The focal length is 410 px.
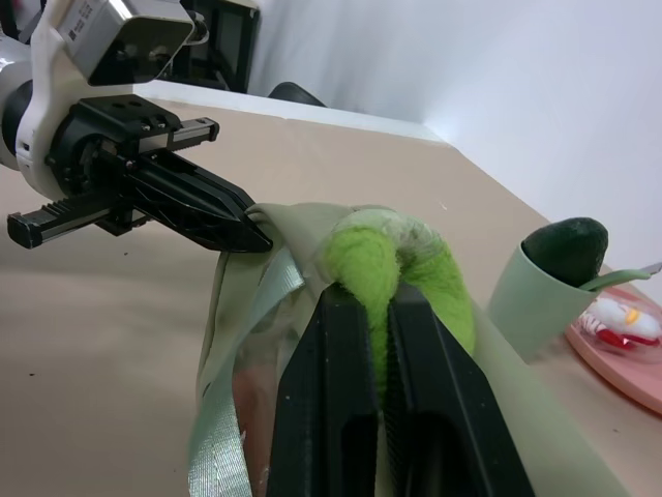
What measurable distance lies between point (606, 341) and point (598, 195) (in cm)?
27.6

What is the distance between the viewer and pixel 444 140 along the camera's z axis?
85.1 centimetres

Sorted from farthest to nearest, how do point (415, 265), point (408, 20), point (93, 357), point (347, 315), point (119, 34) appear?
point (408, 20) > point (93, 357) > point (119, 34) > point (415, 265) > point (347, 315)

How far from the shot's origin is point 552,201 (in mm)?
652

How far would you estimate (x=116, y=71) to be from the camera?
170mm

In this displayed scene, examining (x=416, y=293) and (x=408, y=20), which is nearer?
(x=416, y=293)

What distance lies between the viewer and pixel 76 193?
0.192 m

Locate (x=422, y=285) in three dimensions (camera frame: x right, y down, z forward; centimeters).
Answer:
(2.5, 0.9, 10.5)

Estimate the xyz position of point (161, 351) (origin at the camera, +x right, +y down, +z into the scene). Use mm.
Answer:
(-109, 67, 269)

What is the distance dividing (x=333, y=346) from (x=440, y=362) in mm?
18

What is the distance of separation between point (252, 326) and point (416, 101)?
0.881 m

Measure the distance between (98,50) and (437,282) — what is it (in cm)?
15.5

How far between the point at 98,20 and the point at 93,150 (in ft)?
0.178

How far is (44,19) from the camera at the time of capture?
0.517 feet

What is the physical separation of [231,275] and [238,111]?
57.1 cm

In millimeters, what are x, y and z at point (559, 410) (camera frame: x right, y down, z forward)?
(59, 41, 103)

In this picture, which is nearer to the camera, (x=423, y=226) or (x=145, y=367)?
(x=423, y=226)

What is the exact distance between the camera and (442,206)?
0.604 m

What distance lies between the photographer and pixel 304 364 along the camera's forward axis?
68mm

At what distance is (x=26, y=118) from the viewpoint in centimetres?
17.7

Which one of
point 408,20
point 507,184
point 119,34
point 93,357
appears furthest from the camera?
point 408,20

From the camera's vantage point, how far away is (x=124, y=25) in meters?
0.151
